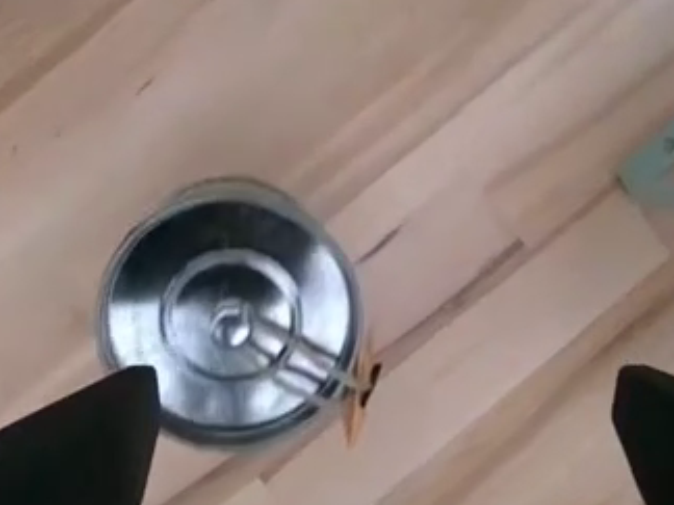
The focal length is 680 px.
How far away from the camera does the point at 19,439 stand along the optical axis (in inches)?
2.98

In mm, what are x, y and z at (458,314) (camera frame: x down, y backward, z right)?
(27, -294, 53)

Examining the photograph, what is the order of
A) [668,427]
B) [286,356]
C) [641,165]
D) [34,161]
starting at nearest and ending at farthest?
[668,427] < [286,356] < [34,161] < [641,165]

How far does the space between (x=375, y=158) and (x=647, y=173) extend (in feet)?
0.399

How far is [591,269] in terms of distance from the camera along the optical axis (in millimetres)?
301

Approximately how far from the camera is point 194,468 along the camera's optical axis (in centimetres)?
28.4

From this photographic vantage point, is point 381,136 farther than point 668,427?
Yes

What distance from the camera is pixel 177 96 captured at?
0.262 m

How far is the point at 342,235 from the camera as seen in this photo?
0.920ft

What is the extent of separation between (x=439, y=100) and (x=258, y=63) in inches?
2.93

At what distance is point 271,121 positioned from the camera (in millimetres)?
269

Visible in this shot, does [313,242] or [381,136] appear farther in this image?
[381,136]

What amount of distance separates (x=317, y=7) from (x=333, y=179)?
0.219 feet

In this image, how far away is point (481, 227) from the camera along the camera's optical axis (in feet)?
0.951

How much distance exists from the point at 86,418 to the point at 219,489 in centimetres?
22.3

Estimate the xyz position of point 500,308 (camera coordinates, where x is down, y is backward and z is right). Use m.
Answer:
(0.025, -0.297, 0.072)

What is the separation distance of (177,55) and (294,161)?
0.060 meters

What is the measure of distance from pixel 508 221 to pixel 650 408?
20.0 cm

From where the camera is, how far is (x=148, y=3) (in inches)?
10.07

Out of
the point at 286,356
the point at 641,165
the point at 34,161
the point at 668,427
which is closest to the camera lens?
the point at 668,427

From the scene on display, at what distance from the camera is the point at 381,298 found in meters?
0.287

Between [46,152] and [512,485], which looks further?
[512,485]

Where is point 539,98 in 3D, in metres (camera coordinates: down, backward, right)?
(-0.064, -0.285, 0.085)
